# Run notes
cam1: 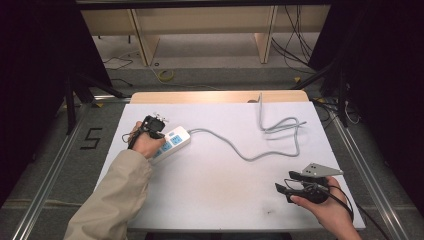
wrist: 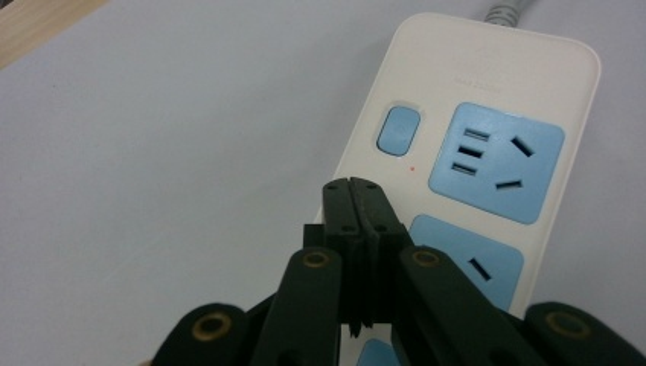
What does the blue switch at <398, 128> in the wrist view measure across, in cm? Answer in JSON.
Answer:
{"answer_cm": 1.2}
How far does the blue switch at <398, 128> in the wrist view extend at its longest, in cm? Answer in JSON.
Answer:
{"answer_cm": 1.8}
